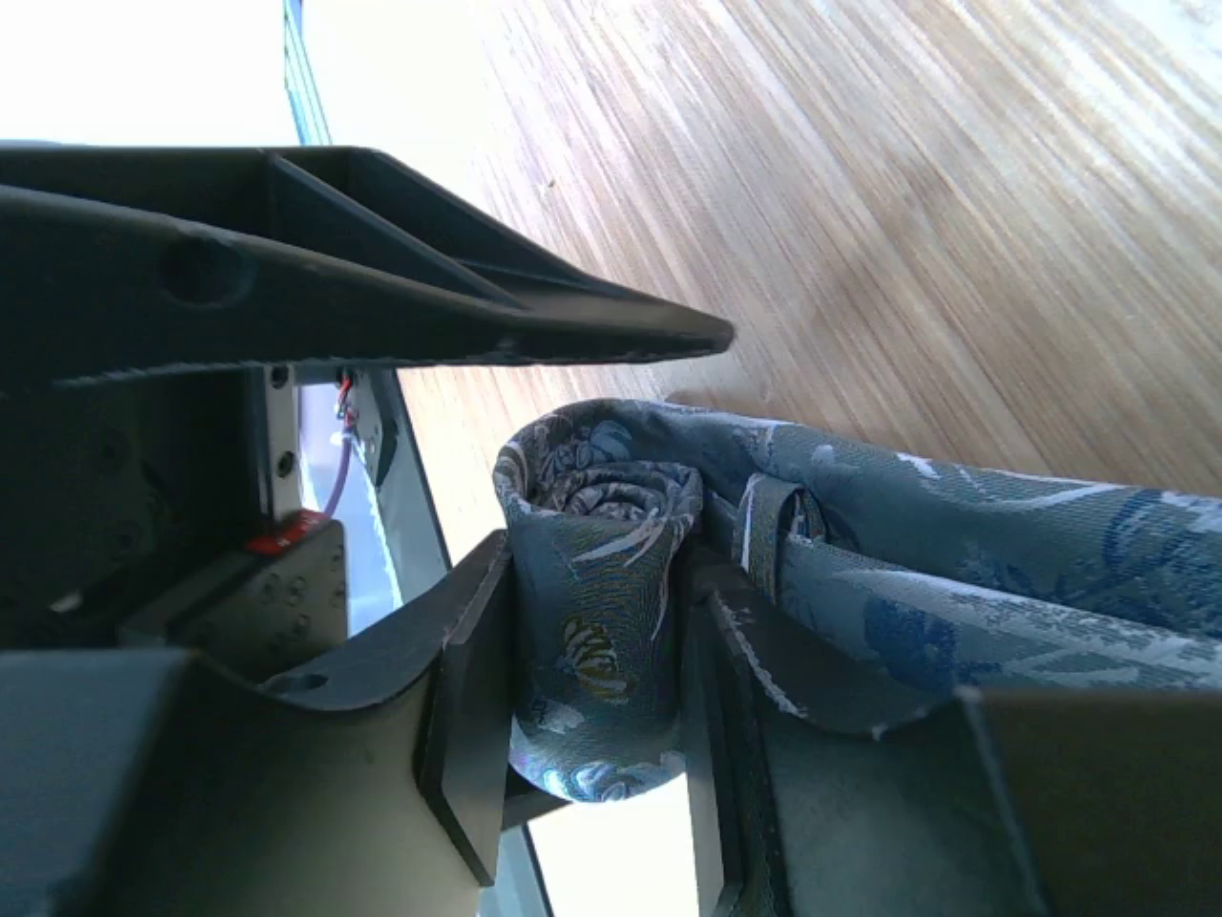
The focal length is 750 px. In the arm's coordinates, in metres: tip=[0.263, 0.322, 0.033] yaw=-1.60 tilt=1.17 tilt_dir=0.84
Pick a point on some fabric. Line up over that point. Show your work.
Fabric: pixel (944, 574)
Going straight down, the gripper lands at: (600, 548)
Gap right in the picture ≈ 0.063 m
Gap up in the picture ≈ 0.014 m (measured parallel to the ground, though from here the point appears below the landing spot)
Picture right, in the arm's axes = (cos(yaw), sin(yaw)) = (cos(-1.60), sin(-1.60)) = (-0.029, -1.000)
Picture up, in the arm's axes = (-sin(yaw), cos(yaw)) = (1.000, -0.029)
Move = gap right * picture right + gap up * picture up = 0.063 * (-0.029, -1.000) + 0.014 * (1.000, -0.029) = (0.012, -0.063) m
New position = tip + move = (0.263, 0.322) + (0.012, -0.063) = (0.275, 0.259) m
Length of the move = sqrt(0.012^2 + (-0.063)^2) = 0.064 m
Lined up to begin with (within 0.02 m)? 0.064 >= 0.02, so no
